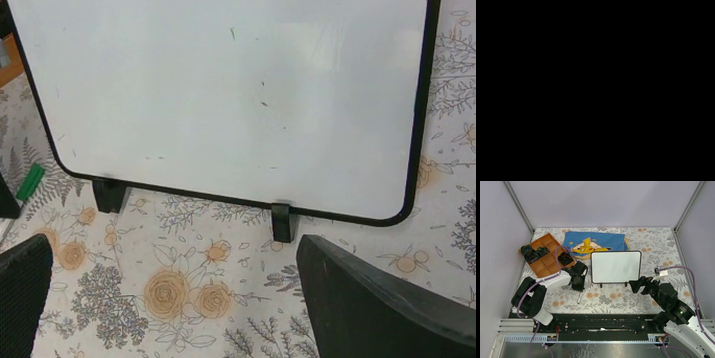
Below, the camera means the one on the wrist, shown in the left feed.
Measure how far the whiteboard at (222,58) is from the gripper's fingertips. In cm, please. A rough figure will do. 17
